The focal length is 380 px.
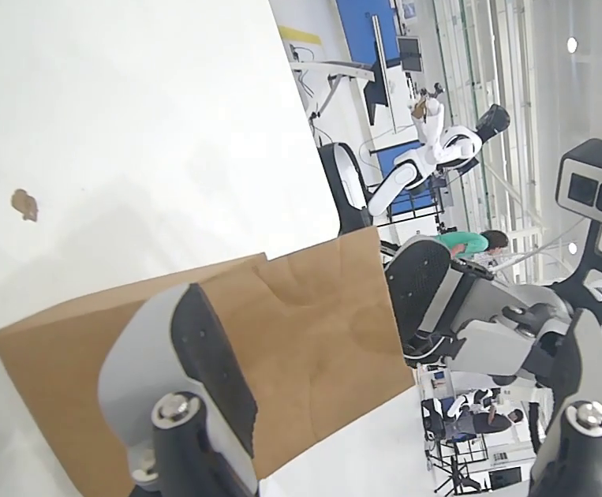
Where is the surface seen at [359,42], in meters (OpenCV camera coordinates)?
(0.719, -2.544, 4.899)

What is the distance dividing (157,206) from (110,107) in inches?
2.35

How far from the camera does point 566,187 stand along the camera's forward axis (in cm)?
19.9

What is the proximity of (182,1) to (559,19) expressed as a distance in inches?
271.34

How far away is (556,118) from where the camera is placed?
18.339 feet

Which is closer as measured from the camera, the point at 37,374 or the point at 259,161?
the point at 37,374

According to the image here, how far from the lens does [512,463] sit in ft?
15.379

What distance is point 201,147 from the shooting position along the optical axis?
34.0 centimetres

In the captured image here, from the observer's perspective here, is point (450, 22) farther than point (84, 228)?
Yes

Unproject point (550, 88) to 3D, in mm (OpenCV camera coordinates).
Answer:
(3864, -2592, 5502)

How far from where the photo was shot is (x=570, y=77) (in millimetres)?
5212

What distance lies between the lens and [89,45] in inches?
9.94

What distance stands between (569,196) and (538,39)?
6891 mm

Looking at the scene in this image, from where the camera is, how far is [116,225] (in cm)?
23.2

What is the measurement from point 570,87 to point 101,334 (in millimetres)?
7081

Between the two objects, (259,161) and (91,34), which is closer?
(91,34)

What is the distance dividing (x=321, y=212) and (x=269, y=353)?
513mm

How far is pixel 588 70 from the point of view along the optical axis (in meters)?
4.920

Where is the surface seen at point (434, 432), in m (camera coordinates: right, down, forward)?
(1.818, 2.586, 4.791)

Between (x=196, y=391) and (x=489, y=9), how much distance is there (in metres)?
7.164

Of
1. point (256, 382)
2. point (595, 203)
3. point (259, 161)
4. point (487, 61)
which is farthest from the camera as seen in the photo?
point (487, 61)

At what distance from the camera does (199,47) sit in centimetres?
38.1

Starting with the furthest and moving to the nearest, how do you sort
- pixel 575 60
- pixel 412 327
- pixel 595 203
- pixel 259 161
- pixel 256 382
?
1. pixel 575 60
2. pixel 259 161
3. pixel 412 327
4. pixel 595 203
5. pixel 256 382
